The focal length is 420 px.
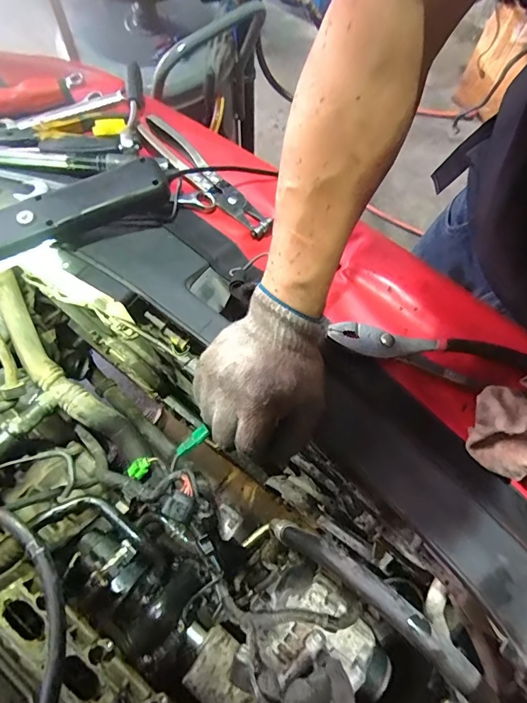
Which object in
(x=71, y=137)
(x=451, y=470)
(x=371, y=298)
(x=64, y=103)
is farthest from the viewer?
(x=64, y=103)

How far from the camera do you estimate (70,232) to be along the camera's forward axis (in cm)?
40.9

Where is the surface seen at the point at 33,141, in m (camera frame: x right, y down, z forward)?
(-0.265, -0.242, 0.489)

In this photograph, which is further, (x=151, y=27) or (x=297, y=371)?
(x=151, y=27)

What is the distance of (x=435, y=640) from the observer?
14.25 inches

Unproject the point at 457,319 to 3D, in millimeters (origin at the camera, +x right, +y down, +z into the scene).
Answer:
(209, -34, 455)

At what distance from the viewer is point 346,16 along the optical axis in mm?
246

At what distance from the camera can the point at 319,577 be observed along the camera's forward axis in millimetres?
555

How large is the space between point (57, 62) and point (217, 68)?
1.534 ft

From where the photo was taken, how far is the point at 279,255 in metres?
0.34

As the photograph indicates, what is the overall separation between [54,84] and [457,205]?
21.57 inches

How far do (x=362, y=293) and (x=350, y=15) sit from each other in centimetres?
25.4

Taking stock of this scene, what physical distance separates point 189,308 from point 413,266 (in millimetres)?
250

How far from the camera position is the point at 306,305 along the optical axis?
1.119ft

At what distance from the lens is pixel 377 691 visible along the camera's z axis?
0.53 meters

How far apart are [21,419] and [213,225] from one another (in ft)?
1.28

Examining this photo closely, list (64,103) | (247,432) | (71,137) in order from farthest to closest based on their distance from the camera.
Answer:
1. (64,103)
2. (71,137)
3. (247,432)

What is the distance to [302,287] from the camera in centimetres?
33.4

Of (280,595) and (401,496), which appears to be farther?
(280,595)

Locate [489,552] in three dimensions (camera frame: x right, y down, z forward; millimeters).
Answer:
(180, 160, 338)

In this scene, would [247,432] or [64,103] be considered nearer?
[247,432]

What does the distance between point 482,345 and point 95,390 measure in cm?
82.7

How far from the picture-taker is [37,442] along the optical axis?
68.5cm
